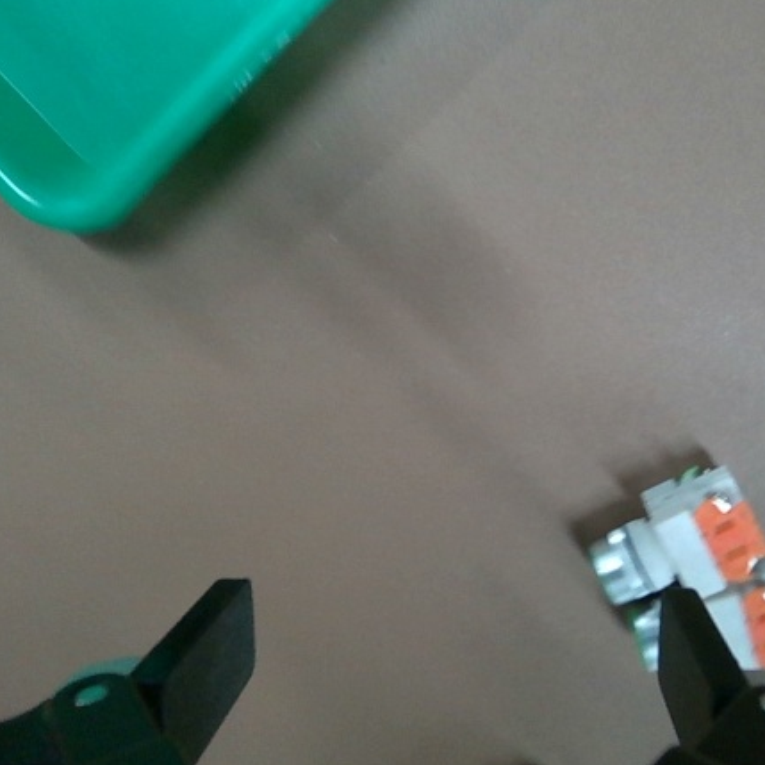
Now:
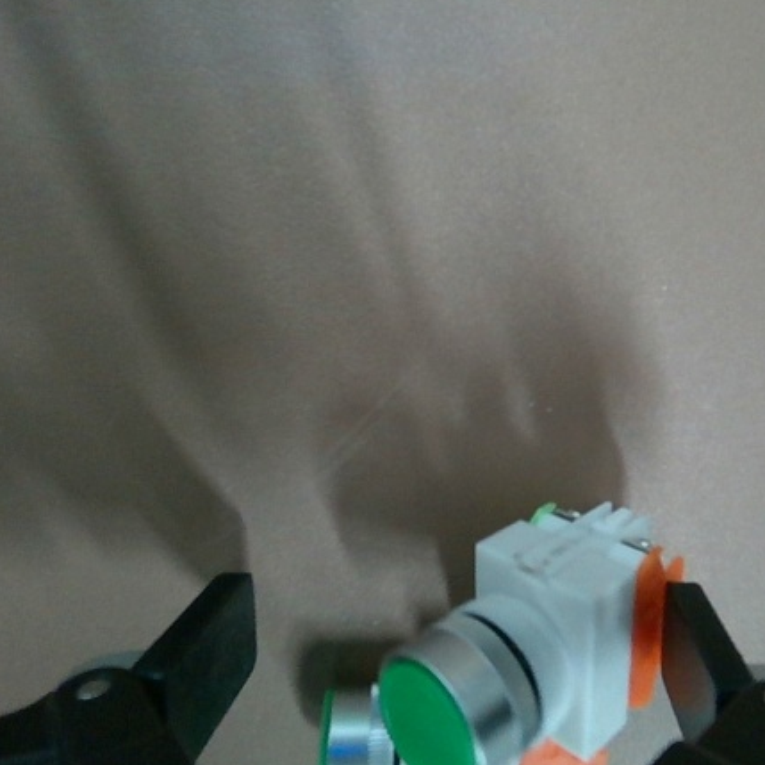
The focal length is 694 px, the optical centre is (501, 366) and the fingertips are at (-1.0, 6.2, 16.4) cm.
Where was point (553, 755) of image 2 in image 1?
[763, 603]
